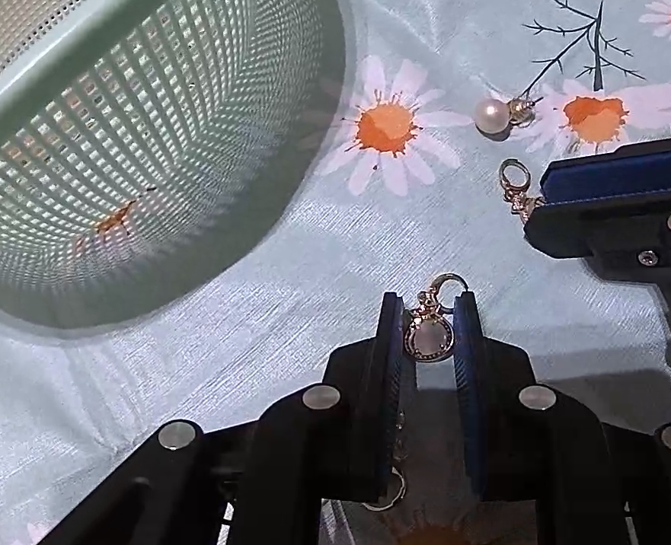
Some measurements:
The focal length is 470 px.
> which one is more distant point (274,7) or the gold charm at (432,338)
point (274,7)
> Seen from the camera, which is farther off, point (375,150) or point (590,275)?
point (375,150)
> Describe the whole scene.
A black gripper with blue-lined jaws is positioned around a gold earring-like piece with a pale round center, on a light blue cloth printed with daisies. A pale green mesh basket sits at the upper left, and a pearl piece and other small gold jewelry lie on the cloth. Part of another black and blue gripper reaches in from the right.
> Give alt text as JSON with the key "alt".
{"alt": "Black robot-style grippers near small gold jewelry on a daisy-print cloth, with a pale green mesh basket at the upper left"}
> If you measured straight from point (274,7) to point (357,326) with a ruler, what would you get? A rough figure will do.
about 13cm
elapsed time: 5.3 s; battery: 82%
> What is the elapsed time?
The elapsed time is 5.3 s.
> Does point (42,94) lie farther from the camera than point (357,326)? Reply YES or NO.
NO
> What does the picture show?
It shows black grippers handling small pieces of gold jewelry on a flowered cloth beside a green basket.
